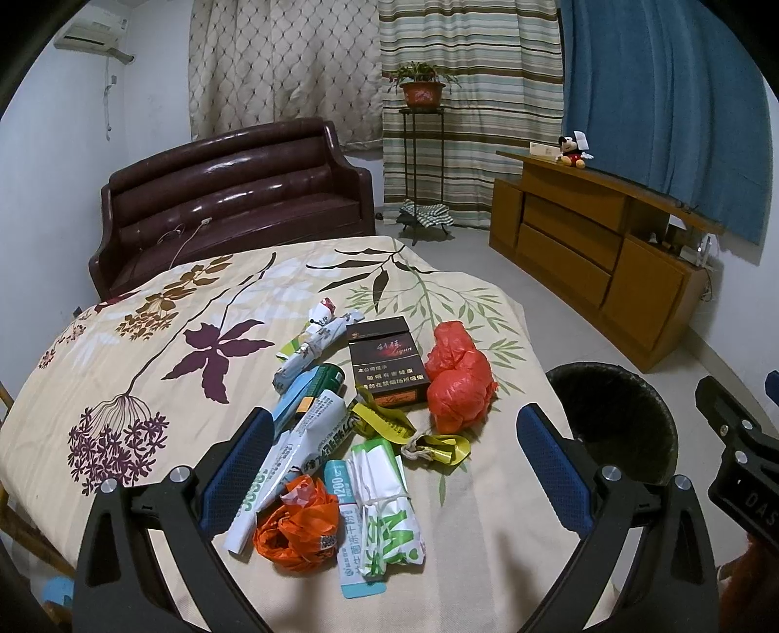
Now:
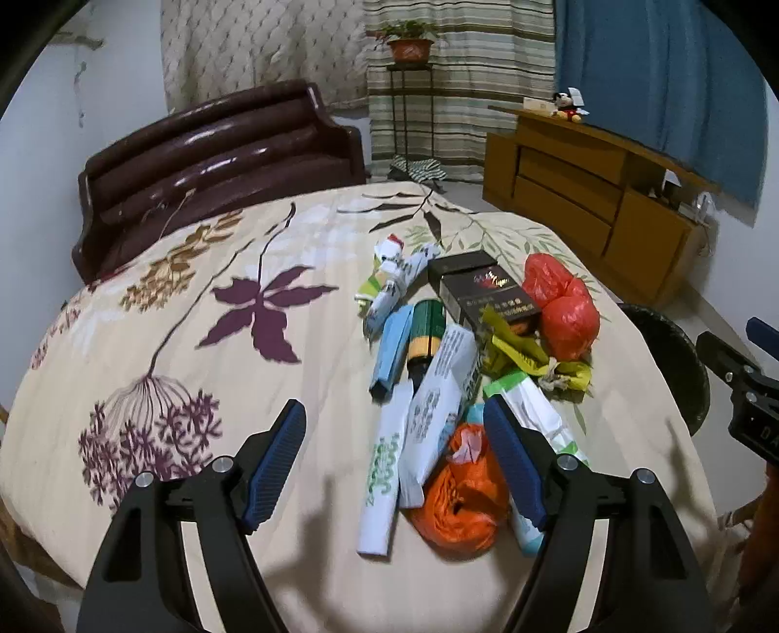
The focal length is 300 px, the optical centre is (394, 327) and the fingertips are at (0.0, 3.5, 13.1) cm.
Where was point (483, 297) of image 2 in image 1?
[377, 365]
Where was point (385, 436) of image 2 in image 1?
[262, 470]
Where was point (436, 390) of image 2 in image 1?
[290, 445]
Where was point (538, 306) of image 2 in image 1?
[428, 377]
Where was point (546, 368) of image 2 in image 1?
[410, 439]
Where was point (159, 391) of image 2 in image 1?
[131, 408]
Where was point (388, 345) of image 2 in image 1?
[286, 399]
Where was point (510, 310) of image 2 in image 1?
[397, 379]
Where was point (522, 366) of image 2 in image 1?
[385, 434]
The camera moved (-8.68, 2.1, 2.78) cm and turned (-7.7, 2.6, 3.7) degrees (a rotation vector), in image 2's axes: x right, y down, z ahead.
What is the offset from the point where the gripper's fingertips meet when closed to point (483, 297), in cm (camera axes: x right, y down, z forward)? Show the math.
Match in image 1: (377, 365)
Lens distortion: small
With the camera's turn undone = (377, 365) rotated by (7.7, -2.6, -3.7) degrees = (365, 326)
Shift in x = 365 − 483 = -118 px
Pixels from centre = 365 − 394 = -29 px
Depth = (focal length × move right − pixels from centre × move ahead) / shift = (300 × (-8.68) − (-29) × 2.78) / (-118) = (-2604 − (-80.62)) / (-118) = -2523.38 / (-118) = 21.4 cm
Right of the camera ≈ 6.6 cm
Down from the camera ≈ -2.2 cm
From the fingertips = (right, down, depth) − fingertips = (6.6, -2.2, 21.4) − (0.0, 3.5, 13.1) = (6.6, -5.7, 8.3) cm
Would closing now pinch that exact spot? no
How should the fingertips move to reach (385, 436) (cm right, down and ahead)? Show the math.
Match in image 1: (262, 470)
Lens distortion: too large to triangulate
Depth ≈ 15.0 cm
Right of the camera ≈ -0.5 cm
Down from the camera ≈ 5.7 cm
From the fingertips = (right, down, depth) − fingertips = (-0.5, 5.7, 15.0) − (0.0, 3.5, 13.1) = (-0.5, 2.2, 1.9) cm
Would closing now pinch that exact spot? no
